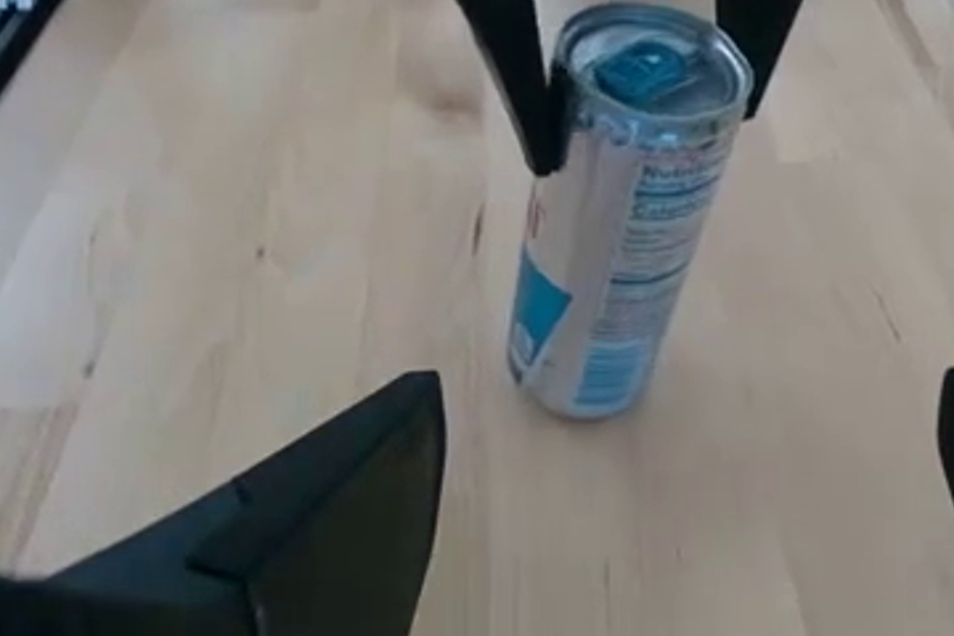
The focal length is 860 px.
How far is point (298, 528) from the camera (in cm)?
6.7
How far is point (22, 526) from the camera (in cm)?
26.6
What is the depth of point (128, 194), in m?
0.370
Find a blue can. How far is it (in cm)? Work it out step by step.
Location: (616, 215)
Endpoints: (531, 197), (704, 226)
Apparent size = √((704 - 531)² + (226 - 197)²) = 175 px
Actual size ≈ 5.0 cm
Depth = focal length · actual size / apparent size = 860 · 5.0 / 175 = 24.6 cm
